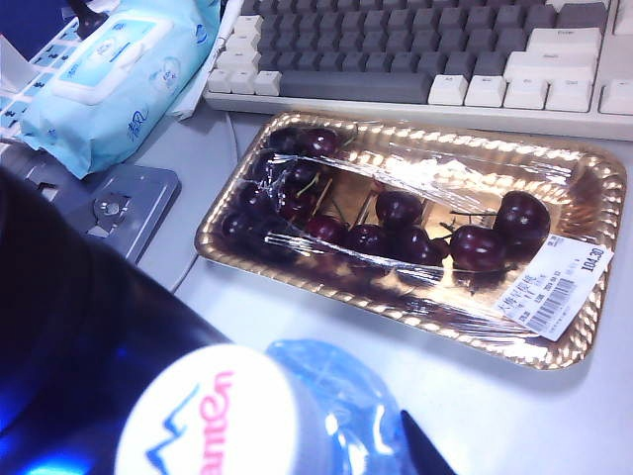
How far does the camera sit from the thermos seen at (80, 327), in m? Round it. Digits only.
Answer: 0.10
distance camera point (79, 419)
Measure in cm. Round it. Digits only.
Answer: 10
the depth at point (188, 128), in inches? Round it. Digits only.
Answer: 16
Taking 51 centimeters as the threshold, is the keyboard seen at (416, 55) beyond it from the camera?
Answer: No.
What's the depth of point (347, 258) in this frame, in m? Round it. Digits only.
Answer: 0.27
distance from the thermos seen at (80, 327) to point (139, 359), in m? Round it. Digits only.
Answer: 0.02
